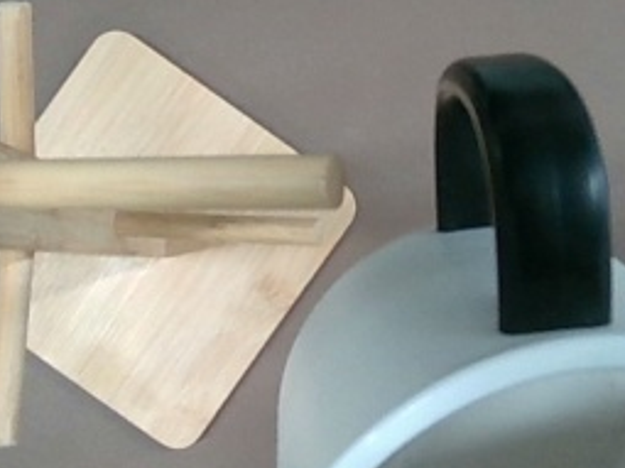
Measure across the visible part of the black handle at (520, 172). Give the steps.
Physical size: about 4.1 cm
Edges: (515, 54), (529, 335)
Apparent size = sqrt((529 - 515)^2 + (335 - 54)^2) = 281 px
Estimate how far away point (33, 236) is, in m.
0.252
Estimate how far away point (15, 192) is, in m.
0.189
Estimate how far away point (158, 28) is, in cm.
49.8
